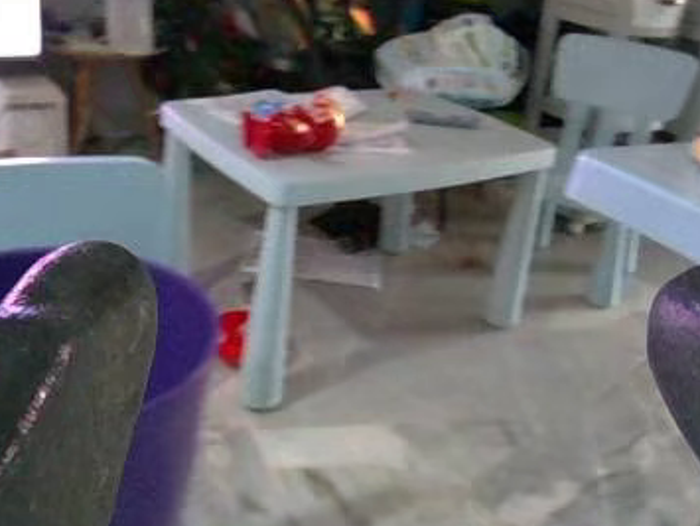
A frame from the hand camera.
the point at <123, 306> depth estimate - 3.5 inches
the point at <54, 383> depth estimate - 2.7 inches
the point at <478, 513> depth estimate - 51.0 inches
the point at <119, 377> depth estimate - 3.5 inches
the point at <168, 235> depth estimate - 35.5 inches
the point at <0, 349> depth estimate - 2.8 inches
